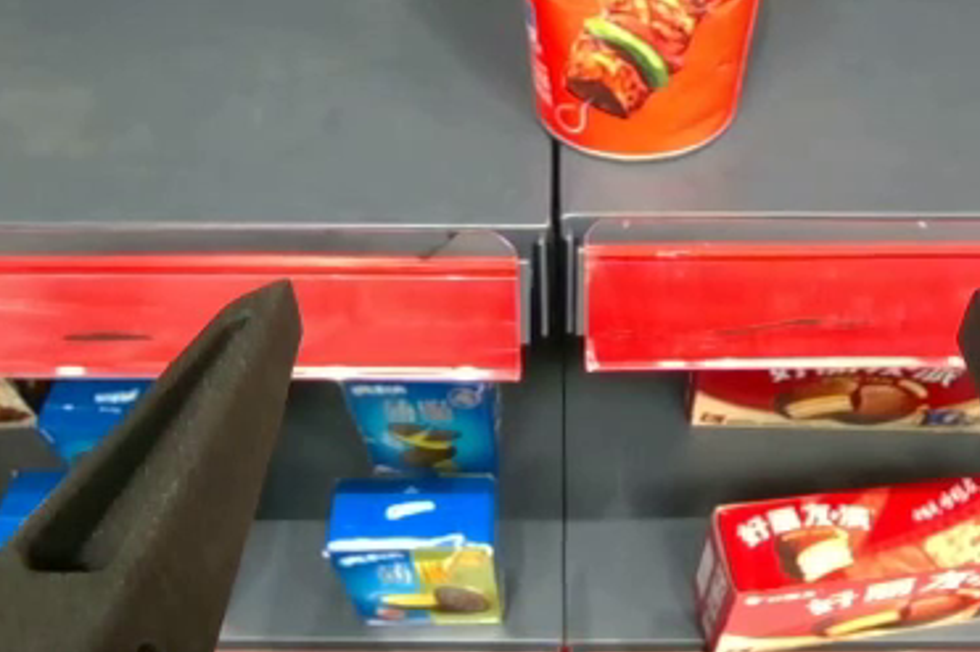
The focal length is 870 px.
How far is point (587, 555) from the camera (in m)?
0.55
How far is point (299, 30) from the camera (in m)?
0.31
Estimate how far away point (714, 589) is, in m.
0.50
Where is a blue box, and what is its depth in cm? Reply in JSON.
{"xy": [410, 534], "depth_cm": 45.2}
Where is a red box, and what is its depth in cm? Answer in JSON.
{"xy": [833, 566], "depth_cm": 46.3}
